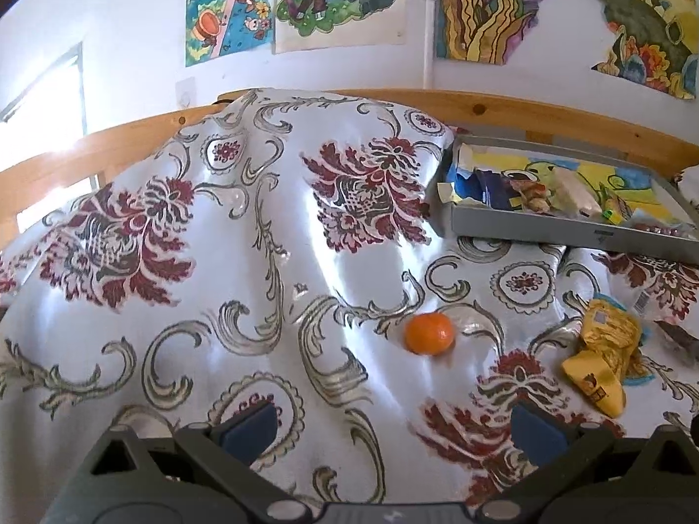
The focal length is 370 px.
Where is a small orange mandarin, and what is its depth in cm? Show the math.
Location: (430, 333)
Endpoints: (402, 339), (456, 331)
Apparent span = sqrt((456 - 402)^2 + (339 - 331)^2) = 55 px
True span: about 4.3 cm
Depth = focal length * true span / apparent span = 370 * 4.3 / 55 = 28.9 cm
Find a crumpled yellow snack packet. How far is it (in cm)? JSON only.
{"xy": [605, 353], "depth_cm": 27.4}
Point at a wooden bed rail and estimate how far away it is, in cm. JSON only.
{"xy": [539, 115], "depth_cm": 50.5}
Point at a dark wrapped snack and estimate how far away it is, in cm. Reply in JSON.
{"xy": [688, 346], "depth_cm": 27.1}
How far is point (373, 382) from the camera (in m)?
0.231
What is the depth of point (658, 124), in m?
0.498
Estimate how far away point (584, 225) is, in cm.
34.0
